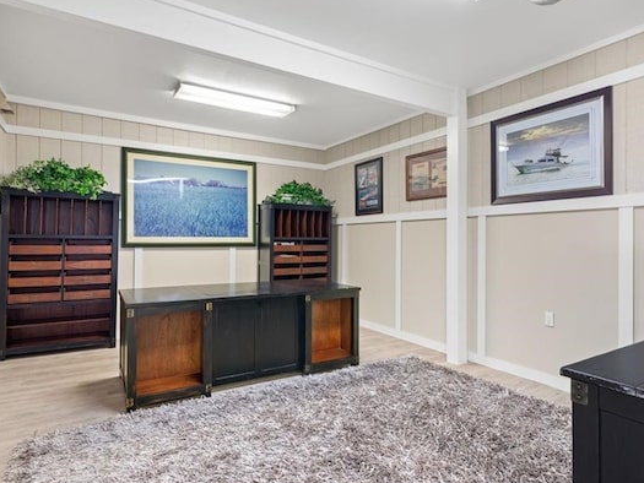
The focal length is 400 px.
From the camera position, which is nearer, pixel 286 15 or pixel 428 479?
pixel 428 479

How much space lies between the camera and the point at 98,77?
11.8ft

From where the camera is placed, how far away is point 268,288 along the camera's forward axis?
3.46m

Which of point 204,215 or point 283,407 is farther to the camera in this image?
point 204,215

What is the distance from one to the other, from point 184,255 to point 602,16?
4.57 metres

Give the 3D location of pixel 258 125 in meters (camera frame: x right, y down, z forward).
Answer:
(-0.79, -1.44, 5.04)

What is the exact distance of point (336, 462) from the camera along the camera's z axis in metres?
1.99

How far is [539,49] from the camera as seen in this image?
9.91ft

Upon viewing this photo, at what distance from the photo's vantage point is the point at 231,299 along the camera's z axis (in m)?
3.00

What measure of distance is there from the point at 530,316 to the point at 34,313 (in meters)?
4.76

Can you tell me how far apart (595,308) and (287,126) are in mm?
3811

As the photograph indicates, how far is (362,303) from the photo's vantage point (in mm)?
5326

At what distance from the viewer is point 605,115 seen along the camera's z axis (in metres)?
2.81

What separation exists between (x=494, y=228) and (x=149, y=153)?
3924 millimetres

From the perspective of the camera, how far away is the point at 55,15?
220cm

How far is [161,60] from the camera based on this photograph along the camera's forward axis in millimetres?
3239

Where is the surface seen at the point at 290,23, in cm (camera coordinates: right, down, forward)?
(-21, -145, 270)

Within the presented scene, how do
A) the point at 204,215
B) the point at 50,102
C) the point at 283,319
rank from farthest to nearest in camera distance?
the point at 204,215, the point at 50,102, the point at 283,319

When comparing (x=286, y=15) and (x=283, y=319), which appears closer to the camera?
(x=286, y=15)

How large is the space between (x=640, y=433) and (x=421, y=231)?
360 cm

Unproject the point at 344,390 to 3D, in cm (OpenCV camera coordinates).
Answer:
(16, 110, 295)

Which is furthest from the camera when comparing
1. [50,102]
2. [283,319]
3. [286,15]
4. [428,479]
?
[50,102]

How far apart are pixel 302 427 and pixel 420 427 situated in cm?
70
